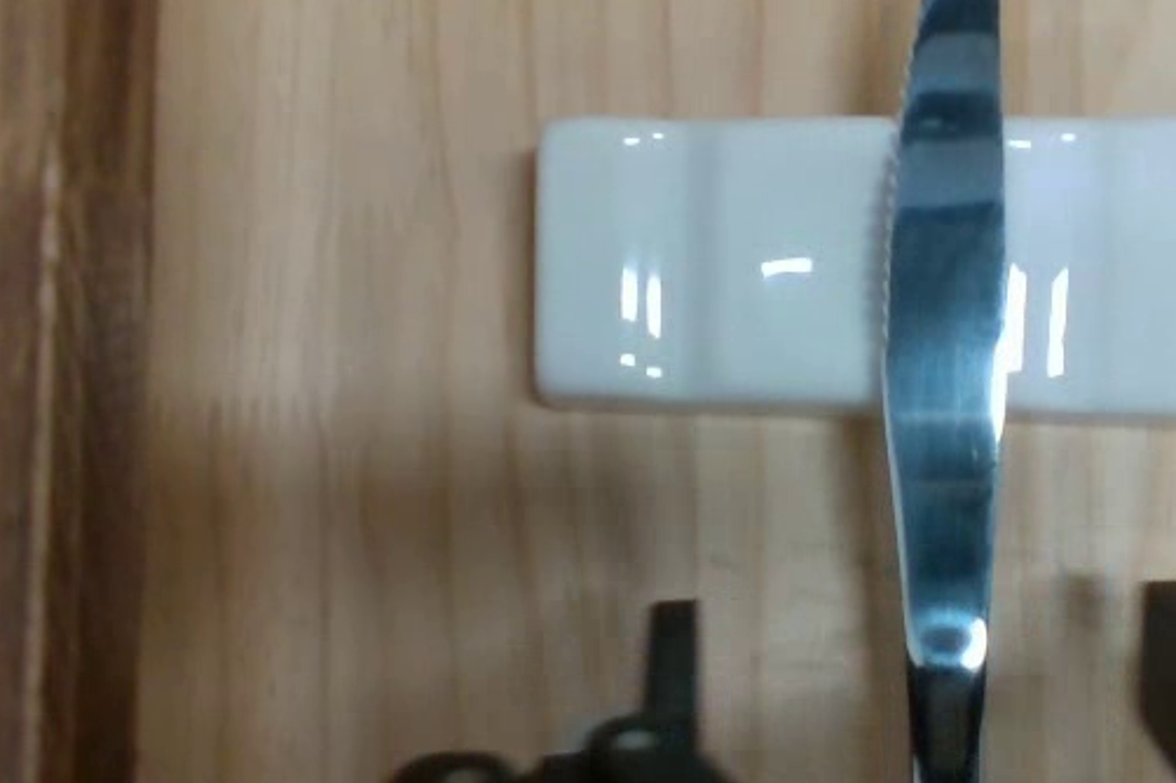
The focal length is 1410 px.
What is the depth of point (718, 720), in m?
0.22
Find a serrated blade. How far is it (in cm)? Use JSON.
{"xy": [945, 270], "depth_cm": 20.5}
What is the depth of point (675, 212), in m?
0.21
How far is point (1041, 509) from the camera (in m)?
0.22
